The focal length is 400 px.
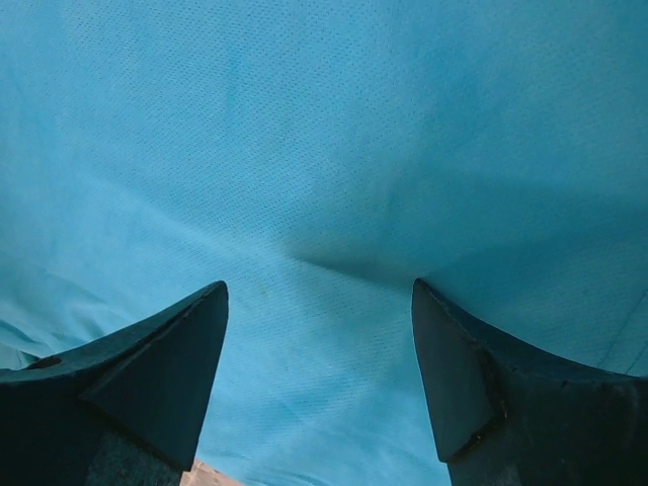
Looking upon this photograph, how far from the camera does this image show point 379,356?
0.17 metres

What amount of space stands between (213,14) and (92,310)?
205mm

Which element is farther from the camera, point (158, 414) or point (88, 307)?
point (88, 307)

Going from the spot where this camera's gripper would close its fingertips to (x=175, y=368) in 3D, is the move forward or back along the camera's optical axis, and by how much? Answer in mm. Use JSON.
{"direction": "back", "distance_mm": 49}

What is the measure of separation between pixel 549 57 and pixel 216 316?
4.94 inches

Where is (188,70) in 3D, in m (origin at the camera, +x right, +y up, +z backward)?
(-0.057, 0.068, -0.156)

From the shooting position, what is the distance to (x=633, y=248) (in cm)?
11.4

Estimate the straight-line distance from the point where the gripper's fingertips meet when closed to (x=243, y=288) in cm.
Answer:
5.6

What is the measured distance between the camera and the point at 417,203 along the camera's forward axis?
13.7 cm

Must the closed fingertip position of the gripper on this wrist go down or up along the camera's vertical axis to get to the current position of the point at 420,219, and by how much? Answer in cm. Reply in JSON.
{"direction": "up", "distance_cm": 2.6}

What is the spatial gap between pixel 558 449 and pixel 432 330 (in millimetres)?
60

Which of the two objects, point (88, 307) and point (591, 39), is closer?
point (591, 39)

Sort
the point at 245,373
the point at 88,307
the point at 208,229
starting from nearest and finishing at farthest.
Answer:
the point at 208,229
the point at 245,373
the point at 88,307

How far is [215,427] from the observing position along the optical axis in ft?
0.82

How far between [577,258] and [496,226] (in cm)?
2.6

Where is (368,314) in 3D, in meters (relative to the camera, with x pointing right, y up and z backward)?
(0.015, -0.030, -0.165)

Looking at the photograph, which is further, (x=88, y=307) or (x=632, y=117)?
(x=88, y=307)

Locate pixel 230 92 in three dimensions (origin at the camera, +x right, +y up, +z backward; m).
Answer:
(-0.039, 0.057, -0.152)

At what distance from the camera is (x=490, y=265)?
134mm

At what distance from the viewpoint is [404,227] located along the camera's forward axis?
0.468 ft

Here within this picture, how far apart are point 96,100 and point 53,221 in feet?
0.32

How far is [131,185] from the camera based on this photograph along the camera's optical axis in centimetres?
19.7

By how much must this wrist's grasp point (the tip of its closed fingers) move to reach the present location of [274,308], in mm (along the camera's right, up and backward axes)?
(-22, -13, -37)

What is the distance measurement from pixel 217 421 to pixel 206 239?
0.13 m

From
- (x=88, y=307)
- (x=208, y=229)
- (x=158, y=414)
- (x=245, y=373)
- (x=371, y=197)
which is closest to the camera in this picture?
(x=158, y=414)

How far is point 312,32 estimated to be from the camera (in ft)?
0.43

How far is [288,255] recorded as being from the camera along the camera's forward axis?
0.17 metres
